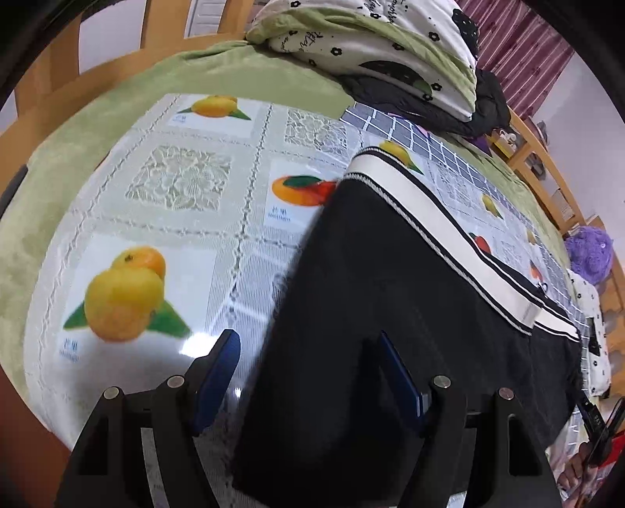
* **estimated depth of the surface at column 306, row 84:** 36 cm
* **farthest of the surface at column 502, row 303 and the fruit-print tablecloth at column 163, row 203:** the surface at column 502, row 303
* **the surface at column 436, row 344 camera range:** 15 cm
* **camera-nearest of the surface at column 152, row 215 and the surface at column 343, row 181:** the surface at column 152, row 215
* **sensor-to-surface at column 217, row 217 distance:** 16 cm
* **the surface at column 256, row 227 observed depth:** 16 cm
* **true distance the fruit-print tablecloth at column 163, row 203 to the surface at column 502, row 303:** 32 cm
